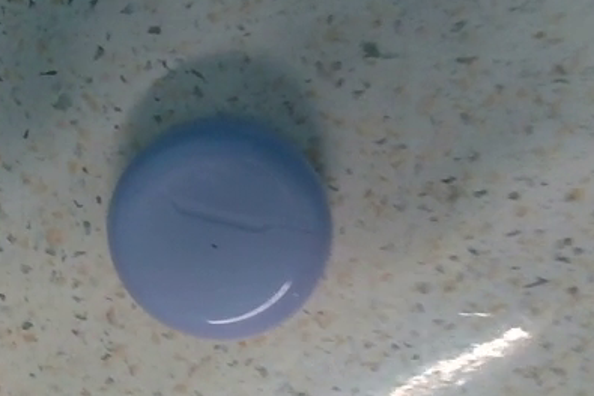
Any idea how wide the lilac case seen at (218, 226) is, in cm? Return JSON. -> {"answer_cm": 4.7}
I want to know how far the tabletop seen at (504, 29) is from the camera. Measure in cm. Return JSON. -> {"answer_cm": 12.8}
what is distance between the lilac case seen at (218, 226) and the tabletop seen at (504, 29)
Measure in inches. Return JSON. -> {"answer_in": 3.0}
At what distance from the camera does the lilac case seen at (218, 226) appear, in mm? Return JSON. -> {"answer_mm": 122}
